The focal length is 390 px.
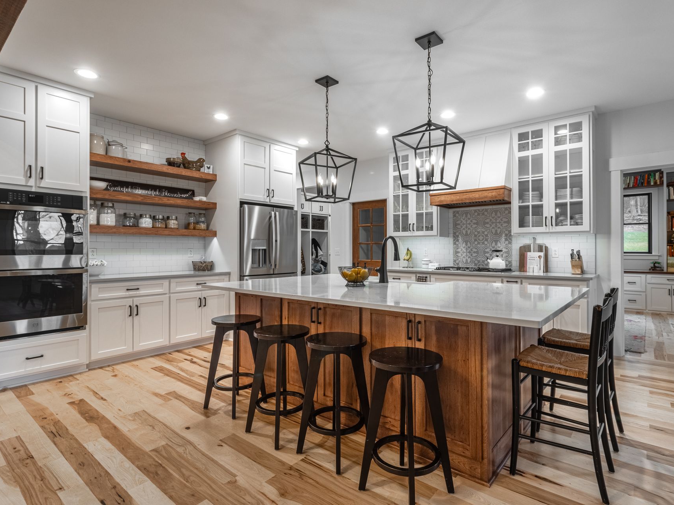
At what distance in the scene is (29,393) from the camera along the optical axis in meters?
3.26

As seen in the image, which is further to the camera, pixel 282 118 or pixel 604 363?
pixel 282 118

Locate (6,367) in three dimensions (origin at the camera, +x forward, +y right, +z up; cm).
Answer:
(334, -274, -96)

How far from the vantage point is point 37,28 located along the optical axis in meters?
2.76

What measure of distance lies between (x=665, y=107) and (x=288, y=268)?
4623mm

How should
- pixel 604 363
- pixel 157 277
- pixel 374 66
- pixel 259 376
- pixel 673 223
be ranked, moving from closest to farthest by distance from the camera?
pixel 604 363, pixel 259 376, pixel 374 66, pixel 157 277, pixel 673 223

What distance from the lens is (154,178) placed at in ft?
16.2

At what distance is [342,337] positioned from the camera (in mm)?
2250

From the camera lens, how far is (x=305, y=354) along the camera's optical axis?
256 cm

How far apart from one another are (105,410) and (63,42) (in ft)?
8.83

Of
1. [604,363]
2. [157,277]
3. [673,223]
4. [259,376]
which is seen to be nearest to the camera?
[604,363]

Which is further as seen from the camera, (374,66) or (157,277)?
(157,277)

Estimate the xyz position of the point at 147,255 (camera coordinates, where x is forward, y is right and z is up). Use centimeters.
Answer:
(487, -231, -4)

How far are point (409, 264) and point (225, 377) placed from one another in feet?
11.6

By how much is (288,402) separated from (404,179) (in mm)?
3708

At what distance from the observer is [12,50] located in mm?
3046

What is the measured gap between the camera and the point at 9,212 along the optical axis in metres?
3.34

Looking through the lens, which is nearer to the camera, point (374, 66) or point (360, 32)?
point (360, 32)

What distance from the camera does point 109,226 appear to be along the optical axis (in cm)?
424

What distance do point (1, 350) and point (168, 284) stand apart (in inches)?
58.6

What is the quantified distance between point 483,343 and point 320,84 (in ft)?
8.78

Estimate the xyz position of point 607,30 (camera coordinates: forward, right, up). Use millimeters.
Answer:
(2645, 1879, 1539)

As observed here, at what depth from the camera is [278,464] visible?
6.85 feet
